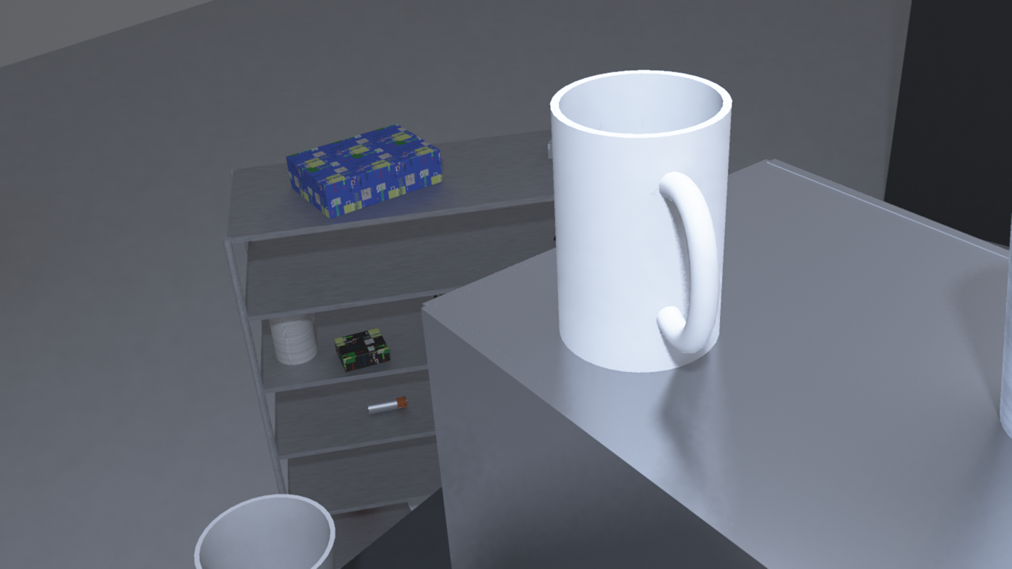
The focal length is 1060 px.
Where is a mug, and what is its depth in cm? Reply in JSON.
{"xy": [639, 216], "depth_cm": 38.4}
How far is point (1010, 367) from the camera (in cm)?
36.2
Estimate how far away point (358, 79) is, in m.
4.34
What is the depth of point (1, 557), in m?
2.10
